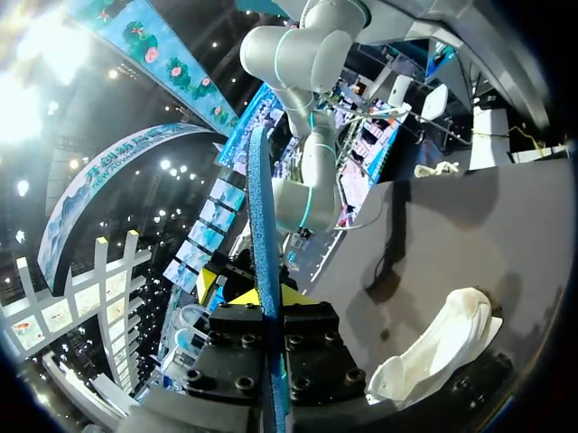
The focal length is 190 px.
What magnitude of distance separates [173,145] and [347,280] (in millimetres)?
5245

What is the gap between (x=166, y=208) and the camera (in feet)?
17.44

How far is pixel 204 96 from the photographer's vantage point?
4147mm

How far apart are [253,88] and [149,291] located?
27.469ft

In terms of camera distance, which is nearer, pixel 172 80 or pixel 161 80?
pixel 161 80

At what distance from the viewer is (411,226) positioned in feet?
1.47

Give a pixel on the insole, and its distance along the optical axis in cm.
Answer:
(260, 225), 8.1 cm

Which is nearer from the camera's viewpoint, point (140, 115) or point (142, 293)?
point (140, 115)

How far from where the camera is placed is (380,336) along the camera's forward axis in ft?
1.11

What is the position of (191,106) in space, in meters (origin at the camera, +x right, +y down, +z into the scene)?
(-2.422, -2.886, 4.039)

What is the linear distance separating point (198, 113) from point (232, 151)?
346.6cm

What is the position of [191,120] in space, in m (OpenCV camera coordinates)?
(-2.641, -2.756, 4.566)

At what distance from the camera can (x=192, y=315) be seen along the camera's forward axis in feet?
15.47

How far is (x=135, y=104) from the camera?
272.7 cm

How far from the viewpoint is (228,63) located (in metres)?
4.26

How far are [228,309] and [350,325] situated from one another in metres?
0.54

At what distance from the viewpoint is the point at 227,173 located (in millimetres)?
6533

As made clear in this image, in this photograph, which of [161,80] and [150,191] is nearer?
[161,80]
